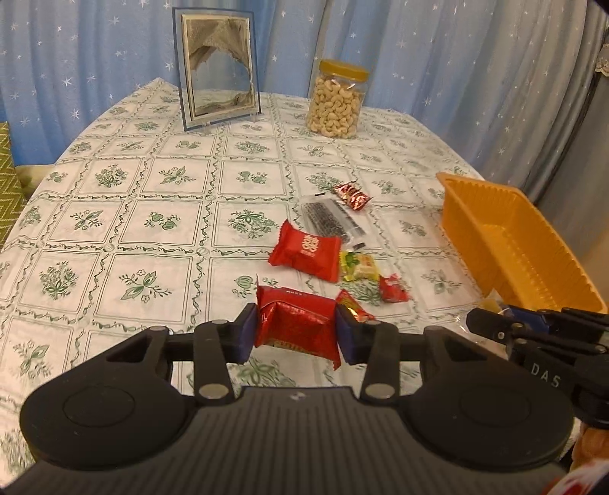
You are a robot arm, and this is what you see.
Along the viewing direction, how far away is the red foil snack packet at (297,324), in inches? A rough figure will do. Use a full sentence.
The red foil snack packet at (297,324) is at a depth of 5 inches.
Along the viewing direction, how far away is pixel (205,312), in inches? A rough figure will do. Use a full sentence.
Pixel (205,312) is at a depth of 9 inches.
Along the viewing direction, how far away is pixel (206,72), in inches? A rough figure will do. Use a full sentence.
Pixel (206,72) is at a depth of 16 inches.
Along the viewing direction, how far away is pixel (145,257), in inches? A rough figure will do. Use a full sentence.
Pixel (145,257) is at a depth of 10 inches.
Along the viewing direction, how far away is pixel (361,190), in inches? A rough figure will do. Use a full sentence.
Pixel (361,190) is at a depth of 15 inches.
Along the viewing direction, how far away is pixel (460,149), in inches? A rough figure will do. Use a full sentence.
Pixel (460,149) is at a depth of 35 inches.
